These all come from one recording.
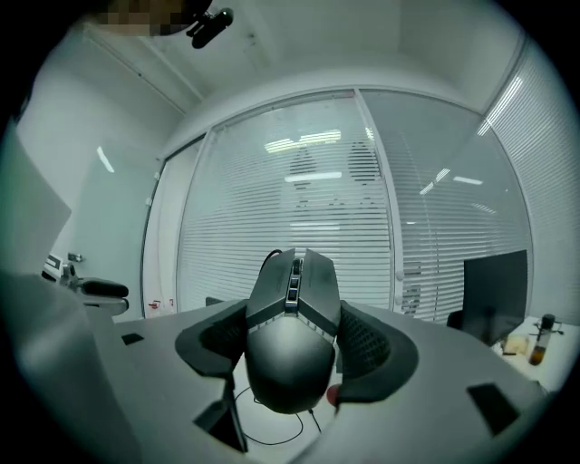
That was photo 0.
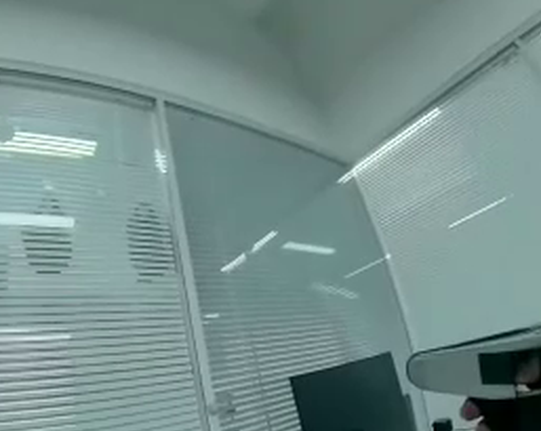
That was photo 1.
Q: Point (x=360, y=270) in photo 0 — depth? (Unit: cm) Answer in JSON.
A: {"answer_cm": 51.9}
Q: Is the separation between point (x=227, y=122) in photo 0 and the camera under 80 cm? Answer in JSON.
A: {"answer": false}
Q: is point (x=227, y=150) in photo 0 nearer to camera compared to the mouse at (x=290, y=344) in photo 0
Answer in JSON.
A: {"answer": false}
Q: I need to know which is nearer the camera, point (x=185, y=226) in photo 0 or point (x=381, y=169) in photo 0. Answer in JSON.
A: {"answer": "point (x=381, y=169) in photo 0"}
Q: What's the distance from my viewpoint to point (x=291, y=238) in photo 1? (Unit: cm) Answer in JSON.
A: {"answer_cm": 140.9}
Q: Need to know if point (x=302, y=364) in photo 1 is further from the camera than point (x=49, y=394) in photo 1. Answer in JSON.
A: {"answer": true}
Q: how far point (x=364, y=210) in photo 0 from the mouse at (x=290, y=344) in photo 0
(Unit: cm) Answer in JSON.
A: {"answer_cm": 60.5}
